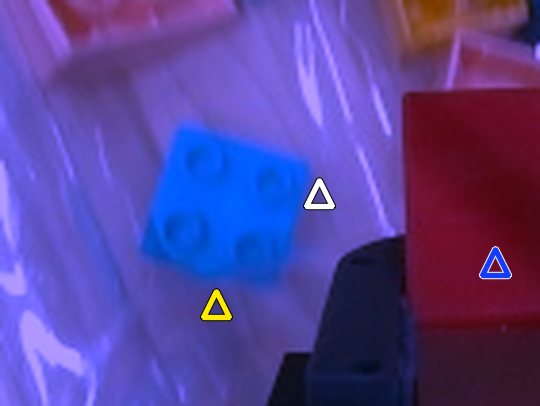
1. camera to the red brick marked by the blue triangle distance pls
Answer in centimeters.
The red brick marked by the blue triangle has a depth from the camera of 8.6 cm.
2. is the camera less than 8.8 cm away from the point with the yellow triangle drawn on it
no
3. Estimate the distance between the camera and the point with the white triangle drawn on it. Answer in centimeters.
From the viewpoint of this photo, the point with the white triangle drawn on it is 21.7 cm away.
